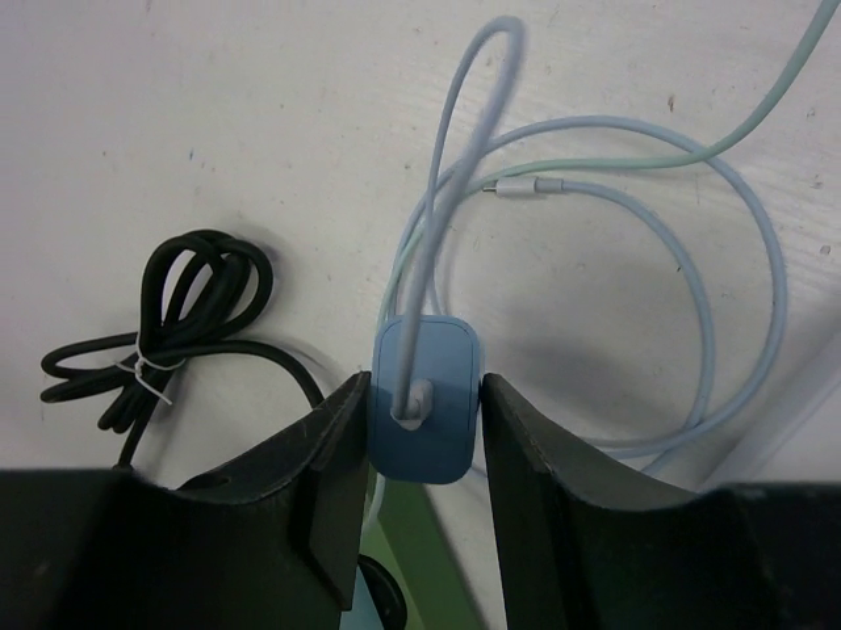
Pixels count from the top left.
Where in the image can you see a darker blue plug?
[427, 424]
